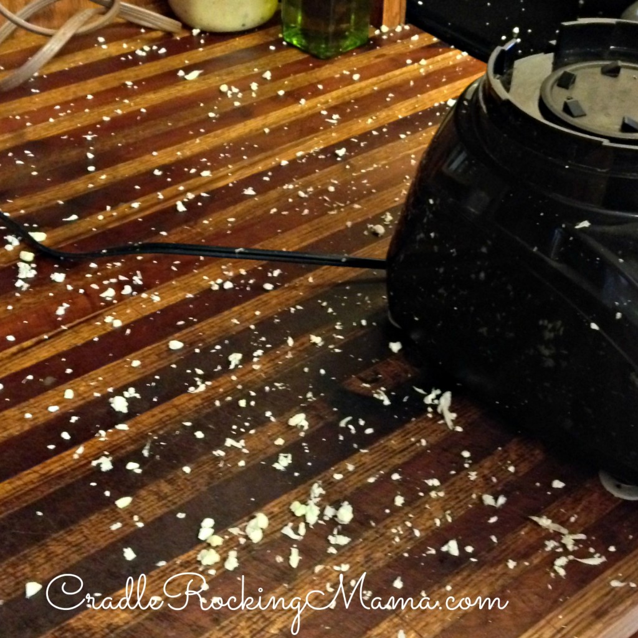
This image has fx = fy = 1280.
Find the depth of the white cauliflower crumb @ <446, 409>.
a. 125.1 cm
b. 64.3 cm
c. 243.2 cm
Answer: b. 64.3 cm
The spot at <71, 395> nearer to the lens than the spot at <155, 210>?
a. No
b. Yes
Answer: b. Yes
Camera-to-spot at <39, 300> range?
a. 70.4 cm
b. 19.5 cm
c. 45.9 cm
d. 29.9 cm
Answer: a. 70.4 cm
camera to the spot at <228, 396> distance pls
a. 34.9 cm
b. 65.0 cm
Answer: b. 65.0 cm
Tell me how far it is between the white cauliflower crumb @ <446, 409> and the spot at <71, 395>.
a. 19.0 cm
b. 92.3 cm
c. 32.2 cm
d. 54.5 cm
Answer: a. 19.0 cm
Measure how far the spot at <39, 300> and the spot at <228, 396> are from each other.
a. 7.9 cm
b. 13.0 cm
c. 21.4 cm
d. 35.2 cm
Answer: b. 13.0 cm
